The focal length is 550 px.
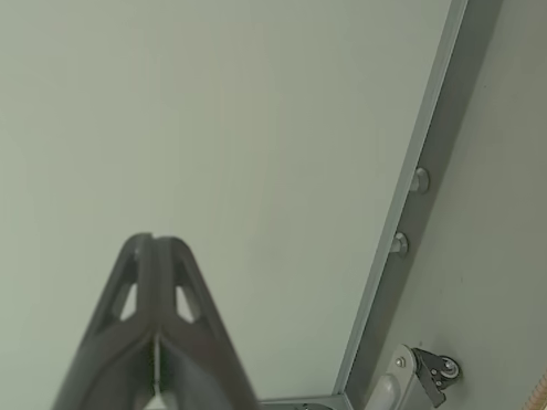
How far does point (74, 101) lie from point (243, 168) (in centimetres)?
23.6

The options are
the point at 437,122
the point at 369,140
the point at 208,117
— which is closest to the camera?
the point at 208,117

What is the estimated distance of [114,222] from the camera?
0.70 meters

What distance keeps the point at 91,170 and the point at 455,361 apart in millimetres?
565

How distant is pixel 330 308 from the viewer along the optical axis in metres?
0.90

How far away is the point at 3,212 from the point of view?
0.64 metres

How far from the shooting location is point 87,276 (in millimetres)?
732

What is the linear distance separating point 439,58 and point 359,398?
2.005 ft

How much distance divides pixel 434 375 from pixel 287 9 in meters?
0.52

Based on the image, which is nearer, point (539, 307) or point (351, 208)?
point (539, 307)

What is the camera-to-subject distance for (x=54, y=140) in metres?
0.62

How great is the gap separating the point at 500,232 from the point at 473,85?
7.71 inches

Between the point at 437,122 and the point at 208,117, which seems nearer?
the point at 208,117

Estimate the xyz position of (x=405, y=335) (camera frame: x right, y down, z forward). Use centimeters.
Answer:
(20.4, 21.0, 94.5)

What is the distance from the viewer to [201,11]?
606 mm

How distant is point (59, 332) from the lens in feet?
2.50

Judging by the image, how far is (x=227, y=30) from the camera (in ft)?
2.05

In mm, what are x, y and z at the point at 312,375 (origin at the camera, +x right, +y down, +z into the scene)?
(63, 293, 971)

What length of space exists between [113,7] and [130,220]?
27.5cm

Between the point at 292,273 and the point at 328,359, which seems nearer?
the point at 292,273

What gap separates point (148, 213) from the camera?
715 millimetres

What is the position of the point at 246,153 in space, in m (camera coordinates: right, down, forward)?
(-0.035, -0.067, 0.714)

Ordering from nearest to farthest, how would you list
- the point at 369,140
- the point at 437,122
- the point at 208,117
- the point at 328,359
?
the point at 208,117
the point at 369,140
the point at 437,122
the point at 328,359
